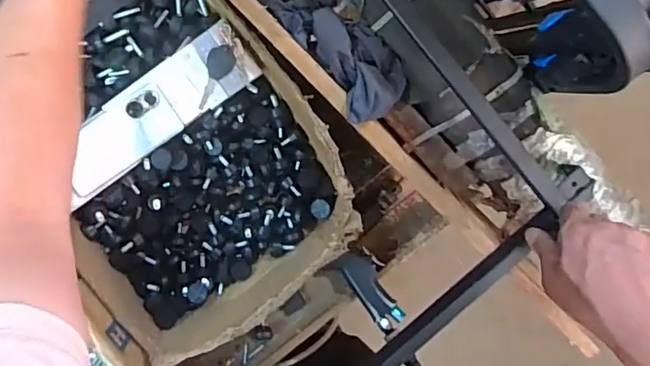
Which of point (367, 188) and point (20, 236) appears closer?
point (20, 236)

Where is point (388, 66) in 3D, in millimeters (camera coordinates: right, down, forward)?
(72, -138, 617)

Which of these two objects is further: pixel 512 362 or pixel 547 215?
pixel 512 362

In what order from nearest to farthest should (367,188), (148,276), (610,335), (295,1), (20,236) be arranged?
1. (20,236)
2. (610,335)
3. (295,1)
4. (148,276)
5. (367,188)

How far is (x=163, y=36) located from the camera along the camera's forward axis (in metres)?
0.675

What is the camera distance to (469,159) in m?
0.636

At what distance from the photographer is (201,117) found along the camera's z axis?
0.670m

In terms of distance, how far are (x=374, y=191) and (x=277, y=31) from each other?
32.8 cm

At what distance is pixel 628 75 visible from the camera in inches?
17.90

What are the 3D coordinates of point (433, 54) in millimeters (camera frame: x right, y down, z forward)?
(112, -137, 558)

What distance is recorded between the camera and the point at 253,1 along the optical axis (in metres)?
0.565

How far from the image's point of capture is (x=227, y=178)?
0.717 m

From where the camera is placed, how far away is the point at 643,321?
1.541 ft

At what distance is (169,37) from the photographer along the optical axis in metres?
0.672

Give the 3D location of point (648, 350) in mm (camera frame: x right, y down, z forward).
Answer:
(251, 129, 463)

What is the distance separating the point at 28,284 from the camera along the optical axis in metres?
0.317

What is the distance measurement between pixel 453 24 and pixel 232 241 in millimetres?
399

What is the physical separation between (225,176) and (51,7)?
38.0cm

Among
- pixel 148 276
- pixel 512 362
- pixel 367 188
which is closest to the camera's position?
pixel 148 276

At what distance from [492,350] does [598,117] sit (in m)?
0.867

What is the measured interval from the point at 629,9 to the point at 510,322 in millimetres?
1456

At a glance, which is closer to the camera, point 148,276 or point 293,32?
point 293,32

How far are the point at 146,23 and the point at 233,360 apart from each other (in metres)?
0.516
